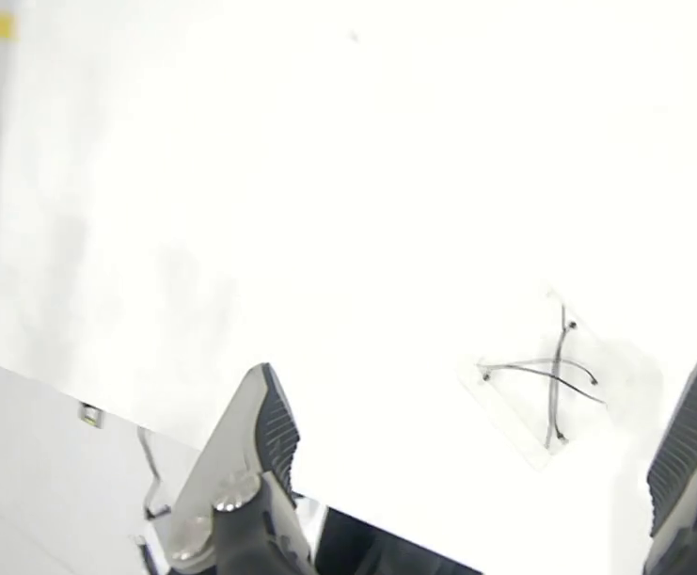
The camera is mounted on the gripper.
please estimate depth for the spot at pixel column 239, row 519
I need it in m. Round it. Answer in a sentence.
From the viewpoint of this photo, the spot at pixel column 239, row 519 is 0.08 m away.
Of the spot at pixel column 607, row 117 and the spot at pixel column 483, row 41, which has the smaller depth? Answer in a sentence.
The spot at pixel column 607, row 117 and the spot at pixel column 483, row 41 differ in depth, and the closer of them is the spot at pixel column 607, row 117.
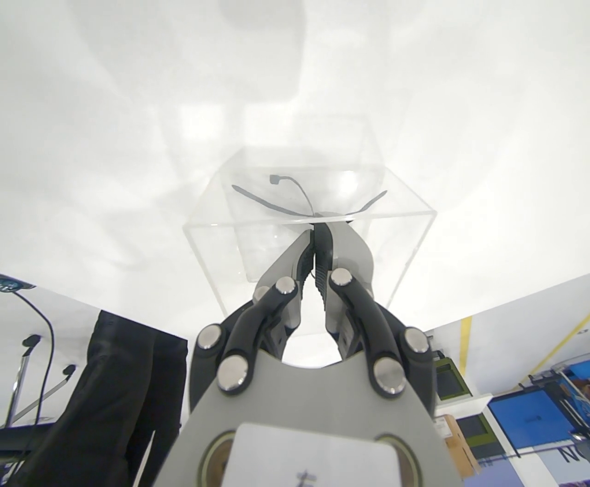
please estimate depth for the spot at pixel column 374, row 238
I need it in m. Round it. Answer in a sentence.
From the viewpoint of this photo, the spot at pixel column 374, row 238 is 0.15 m away.
Of the spot at pixel column 286, row 158 and the spot at pixel column 331, row 30, which has the smaller depth? Answer in a sentence.
The spot at pixel column 286, row 158 and the spot at pixel column 331, row 30 differ in depth, and the closer of them is the spot at pixel column 331, row 30.
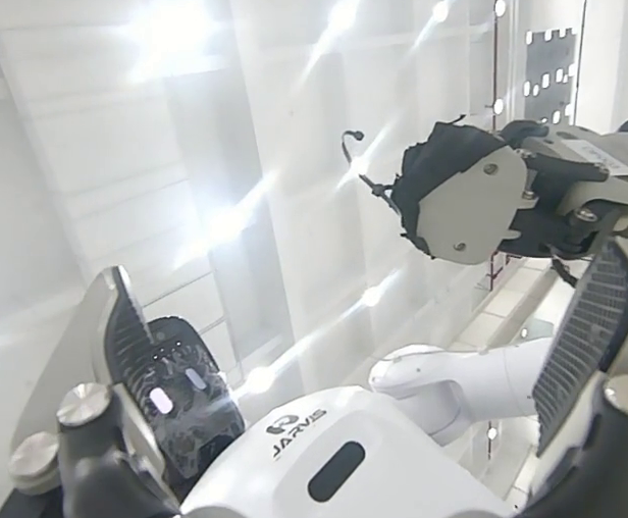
please estimate depth for the spot at pixel column 187, row 57
I need it in m. Round it. Answer in a sentence.
From the viewpoint of this photo, the spot at pixel column 187, row 57 is 3.16 m away.
Of the spot at pixel column 341, row 2 and the spot at pixel column 147, row 256, which has the smaller depth? Answer in a sentence.
The spot at pixel column 341, row 2 and the spot at pixel column 147, row 256 differ in depth, and the closer of them is the spot at pixel column 147, row 256.
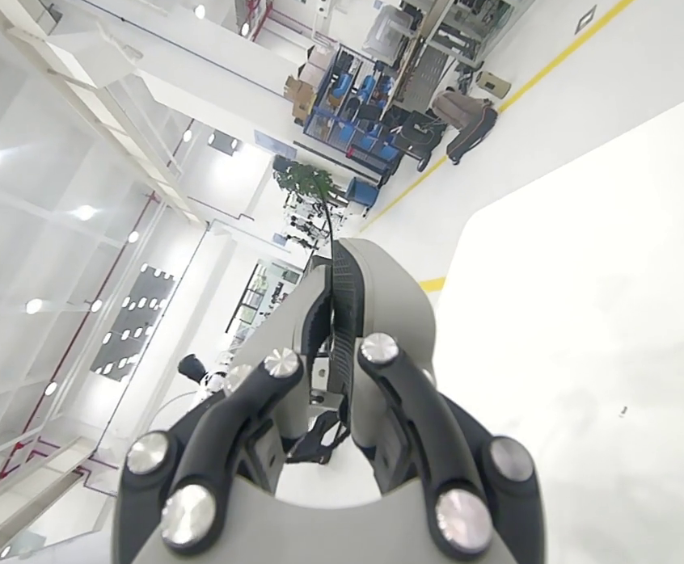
please estimate depth for the spot at pixel column 150, row 63
I need it in m. Round it. Answer in a sentence.
From the viewpoint of this photo, the spot at pixel column 150, row 63 is 4.33 m away.
Of the spot at pixel column 353, row 153 and the spot at pixel column 278, row 259, which has the smaller depth? Answer in a sentence.
The spot at pixel column 353, row 153 and the spot at pixel column 278, row 259 differ in depth, and the closer of them is the spot at pixel column 353, row 153.
